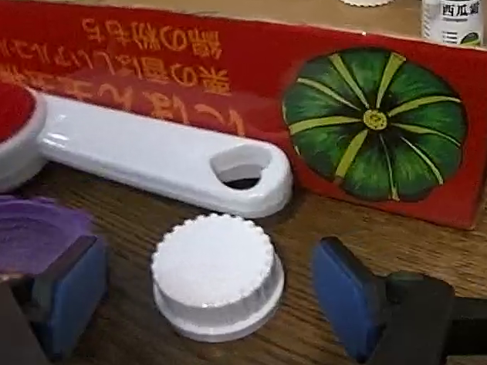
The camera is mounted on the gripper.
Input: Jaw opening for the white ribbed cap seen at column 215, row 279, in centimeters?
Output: 3.9
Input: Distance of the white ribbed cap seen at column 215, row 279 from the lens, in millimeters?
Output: 163
